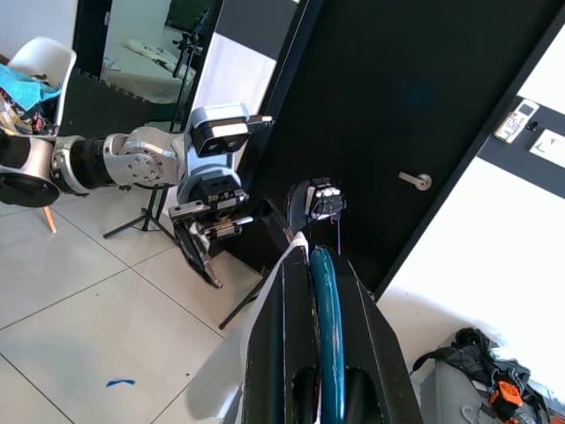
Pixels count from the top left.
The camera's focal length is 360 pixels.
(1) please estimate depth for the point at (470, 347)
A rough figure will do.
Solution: I'd say 1.18 m.
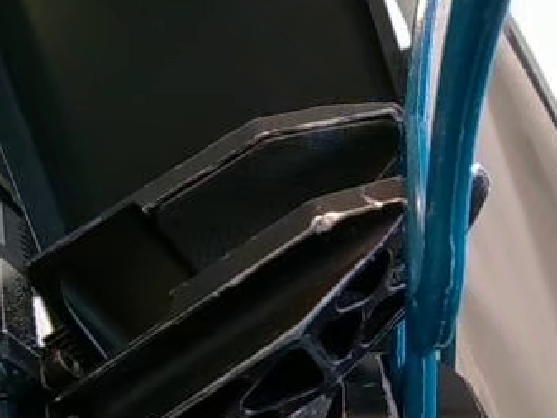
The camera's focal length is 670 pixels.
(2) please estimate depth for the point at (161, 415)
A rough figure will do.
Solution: I'd say 0.10 m.
